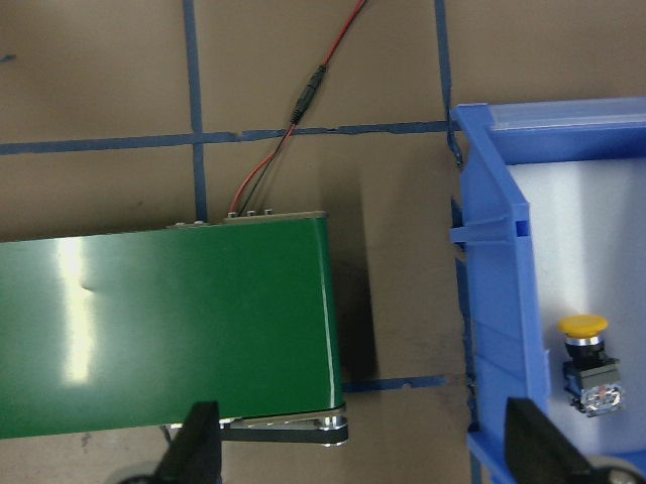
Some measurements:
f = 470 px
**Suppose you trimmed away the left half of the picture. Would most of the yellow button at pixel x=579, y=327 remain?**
yes

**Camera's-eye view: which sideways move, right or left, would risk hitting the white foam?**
right

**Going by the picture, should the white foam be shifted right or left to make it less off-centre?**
left

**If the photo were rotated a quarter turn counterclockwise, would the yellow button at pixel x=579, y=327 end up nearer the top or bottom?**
top

